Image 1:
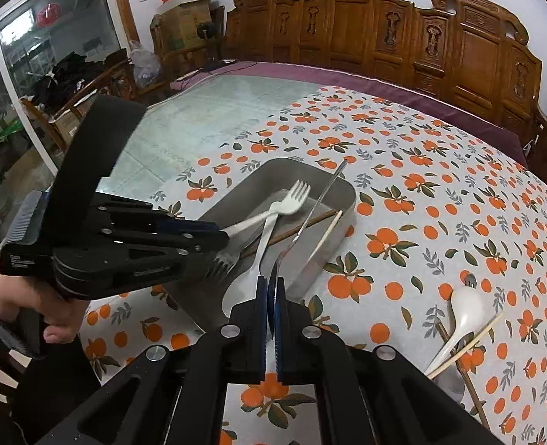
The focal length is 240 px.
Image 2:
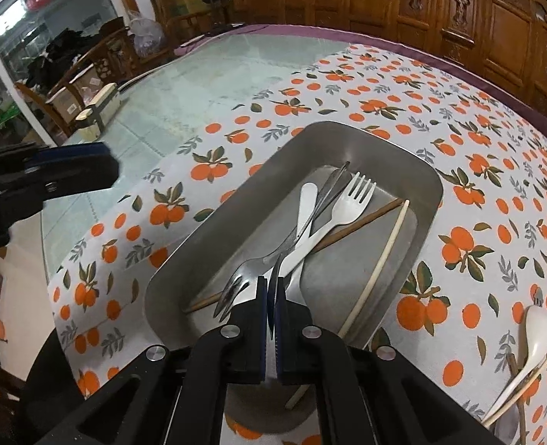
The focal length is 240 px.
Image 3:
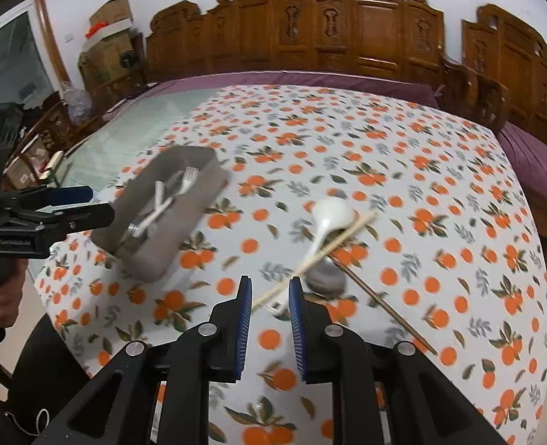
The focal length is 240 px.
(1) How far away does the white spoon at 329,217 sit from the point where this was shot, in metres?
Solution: 0.269 meters
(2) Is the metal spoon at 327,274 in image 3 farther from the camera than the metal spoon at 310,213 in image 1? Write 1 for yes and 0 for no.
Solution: 0
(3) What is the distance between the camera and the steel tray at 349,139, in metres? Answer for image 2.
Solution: 0.192 meters
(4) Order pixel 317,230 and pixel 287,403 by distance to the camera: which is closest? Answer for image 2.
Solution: pixel 287,403
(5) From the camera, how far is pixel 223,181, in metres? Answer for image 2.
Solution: 0.244 meters
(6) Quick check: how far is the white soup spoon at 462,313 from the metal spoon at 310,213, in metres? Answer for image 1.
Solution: 0.214 meters
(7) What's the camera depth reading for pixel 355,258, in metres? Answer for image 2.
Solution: 0.175 meters
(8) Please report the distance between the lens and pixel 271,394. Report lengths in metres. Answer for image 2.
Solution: 0.133 meters
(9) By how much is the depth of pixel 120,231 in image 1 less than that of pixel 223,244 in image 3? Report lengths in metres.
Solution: 0.159 meters
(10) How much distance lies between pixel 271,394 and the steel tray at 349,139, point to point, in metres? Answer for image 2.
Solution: 0.211 meters
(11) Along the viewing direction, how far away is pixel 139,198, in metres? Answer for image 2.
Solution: 0.255 meters
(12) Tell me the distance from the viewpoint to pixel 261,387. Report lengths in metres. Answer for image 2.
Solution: 0.137 meters
